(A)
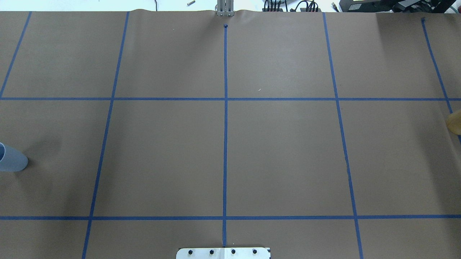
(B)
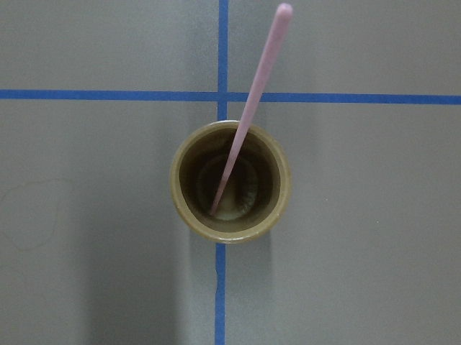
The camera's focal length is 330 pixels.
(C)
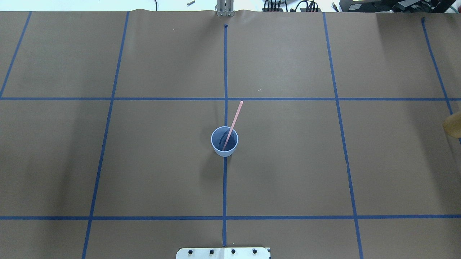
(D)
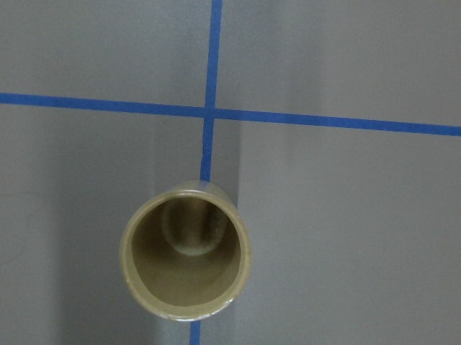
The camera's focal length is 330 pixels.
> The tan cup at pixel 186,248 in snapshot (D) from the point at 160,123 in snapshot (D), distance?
12.3cm.
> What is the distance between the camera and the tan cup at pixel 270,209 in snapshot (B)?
23.5cm.
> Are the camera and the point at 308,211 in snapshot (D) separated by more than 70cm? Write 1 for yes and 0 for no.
0
